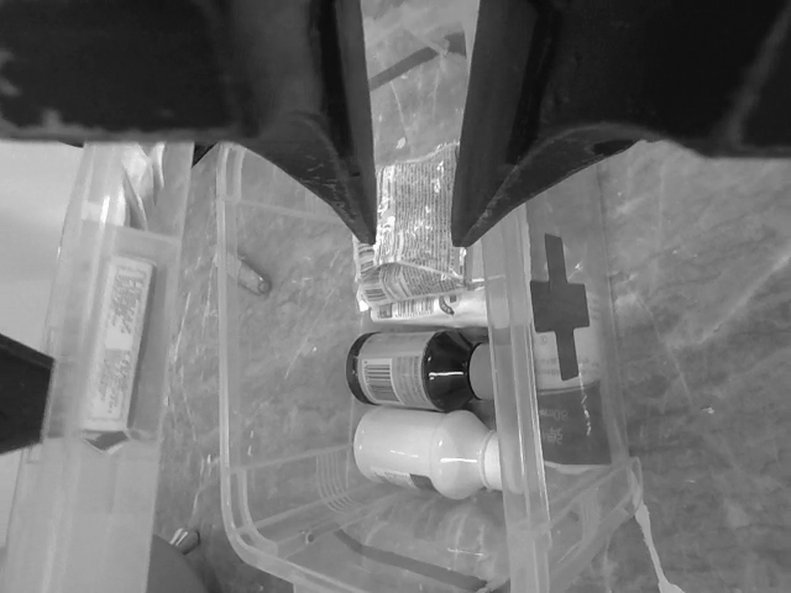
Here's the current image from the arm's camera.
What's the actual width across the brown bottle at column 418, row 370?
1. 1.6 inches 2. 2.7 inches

1

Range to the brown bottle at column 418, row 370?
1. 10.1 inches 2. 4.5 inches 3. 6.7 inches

1

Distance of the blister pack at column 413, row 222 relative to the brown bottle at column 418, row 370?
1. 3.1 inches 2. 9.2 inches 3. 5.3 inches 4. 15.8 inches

1

